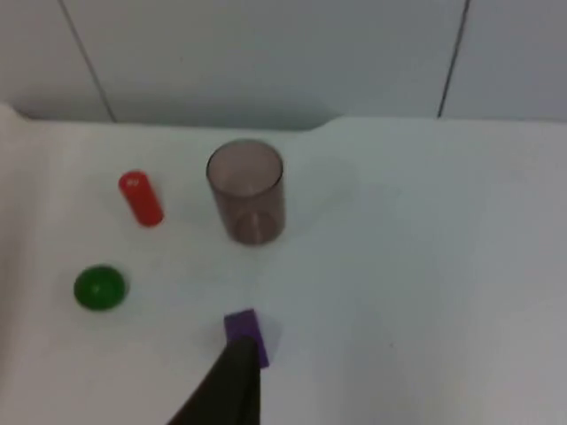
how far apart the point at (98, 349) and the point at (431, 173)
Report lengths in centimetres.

Around 38.8 centimetres, point to point.

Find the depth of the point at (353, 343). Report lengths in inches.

The point at (353, 343) sits about 19.0 inches away.

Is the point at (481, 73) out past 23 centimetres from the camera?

yes

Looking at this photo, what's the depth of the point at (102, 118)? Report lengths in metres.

0.705 metres.

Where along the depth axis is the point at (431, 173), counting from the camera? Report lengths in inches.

Maybe 23.6 inches.

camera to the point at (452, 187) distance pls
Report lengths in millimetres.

I'd estimate 586 millimetres.

